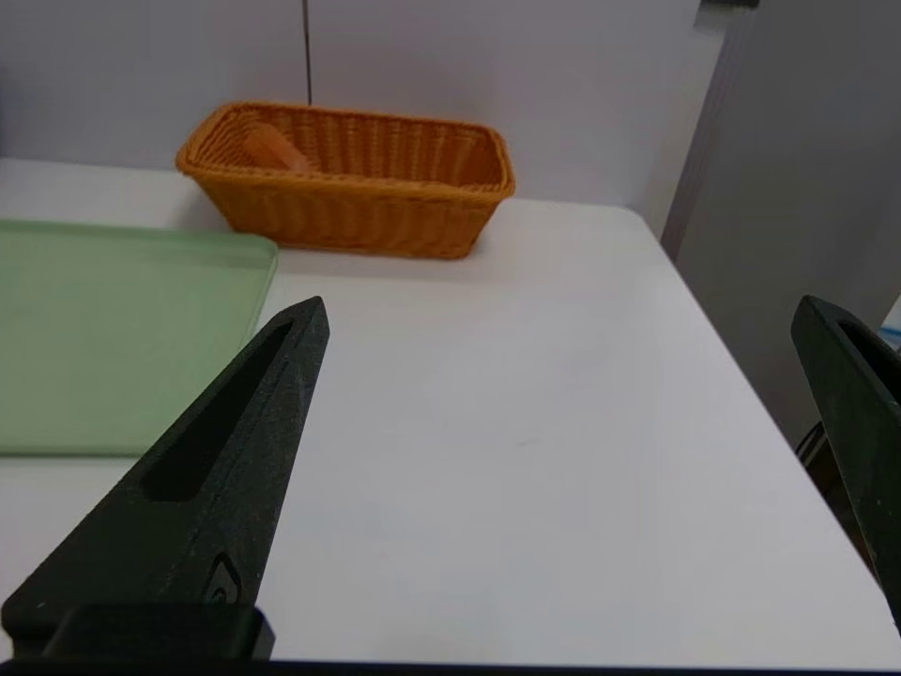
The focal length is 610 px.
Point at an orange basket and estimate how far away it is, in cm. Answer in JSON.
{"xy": [351, 220], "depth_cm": 54.3}
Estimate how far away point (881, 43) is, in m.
0.731
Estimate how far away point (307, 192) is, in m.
0.515
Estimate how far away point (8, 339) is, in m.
0.419
